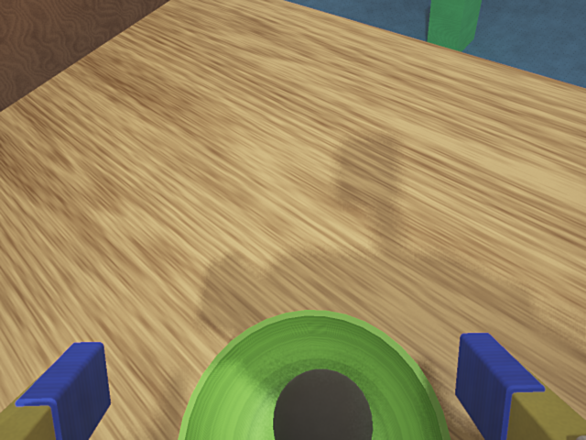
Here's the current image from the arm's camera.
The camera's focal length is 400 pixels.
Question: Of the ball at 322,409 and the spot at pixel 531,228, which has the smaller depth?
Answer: the ball at 322,409

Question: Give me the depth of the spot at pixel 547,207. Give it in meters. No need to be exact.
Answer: approximately 0.24m

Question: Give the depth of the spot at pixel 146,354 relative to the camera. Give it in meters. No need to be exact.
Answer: approximately 0.23m

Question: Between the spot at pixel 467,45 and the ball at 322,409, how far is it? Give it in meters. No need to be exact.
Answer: approximately 1.53m

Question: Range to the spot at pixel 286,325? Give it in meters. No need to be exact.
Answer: approximately 0.20m

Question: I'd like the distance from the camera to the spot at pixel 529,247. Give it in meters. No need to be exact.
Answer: approximately 0.23m

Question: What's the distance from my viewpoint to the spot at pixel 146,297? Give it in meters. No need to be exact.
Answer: approximately 0.25m

